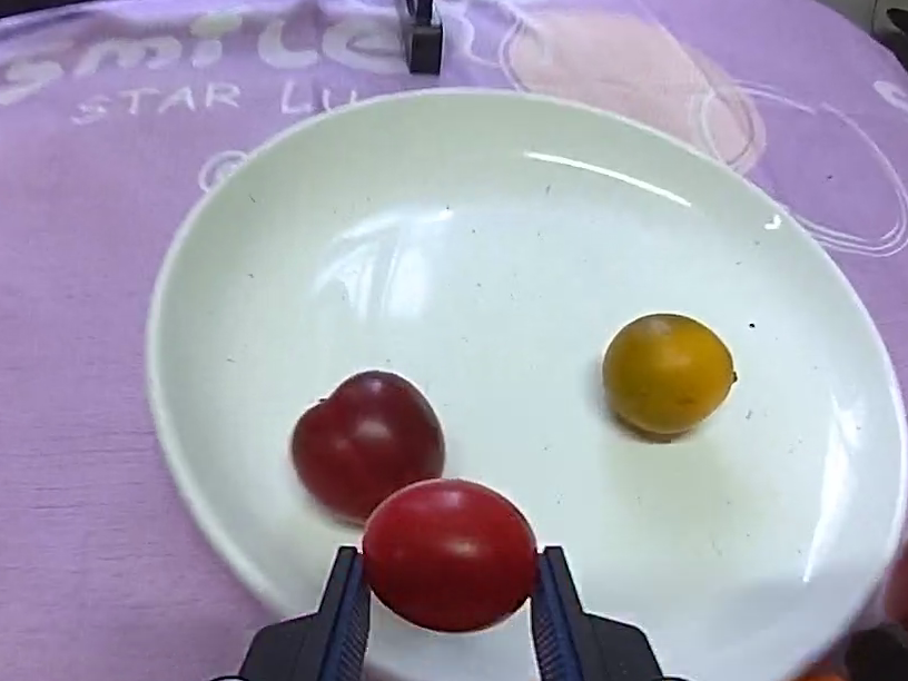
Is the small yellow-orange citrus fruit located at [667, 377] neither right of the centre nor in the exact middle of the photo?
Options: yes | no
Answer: no
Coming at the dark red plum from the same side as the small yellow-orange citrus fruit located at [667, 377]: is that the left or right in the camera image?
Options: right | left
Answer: right
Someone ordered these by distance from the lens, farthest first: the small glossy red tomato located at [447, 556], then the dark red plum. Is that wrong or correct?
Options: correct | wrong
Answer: wrong
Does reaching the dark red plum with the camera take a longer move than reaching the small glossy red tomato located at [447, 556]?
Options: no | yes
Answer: yes
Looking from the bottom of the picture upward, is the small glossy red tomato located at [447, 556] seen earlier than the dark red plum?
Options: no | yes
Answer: yes
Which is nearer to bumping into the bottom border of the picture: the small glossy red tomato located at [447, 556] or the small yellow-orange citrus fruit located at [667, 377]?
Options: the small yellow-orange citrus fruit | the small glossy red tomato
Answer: the small glossy red tomato
